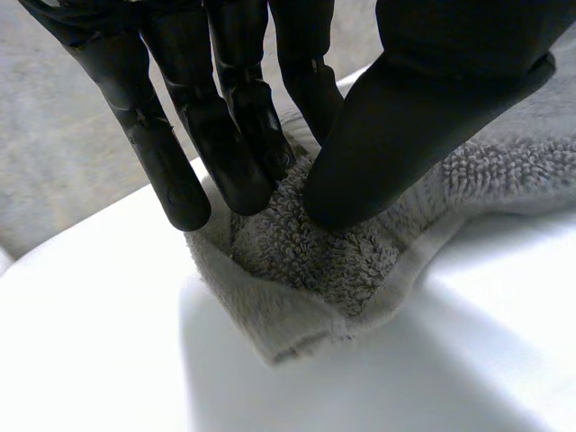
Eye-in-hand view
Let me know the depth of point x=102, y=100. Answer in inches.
19.7 inches
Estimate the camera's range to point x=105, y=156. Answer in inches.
20.6 inches
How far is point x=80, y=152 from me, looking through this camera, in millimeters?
512 millimeters
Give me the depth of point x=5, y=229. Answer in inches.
20.0 inches
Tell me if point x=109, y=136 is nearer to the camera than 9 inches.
no
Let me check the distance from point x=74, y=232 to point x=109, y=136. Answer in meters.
0.149 meters
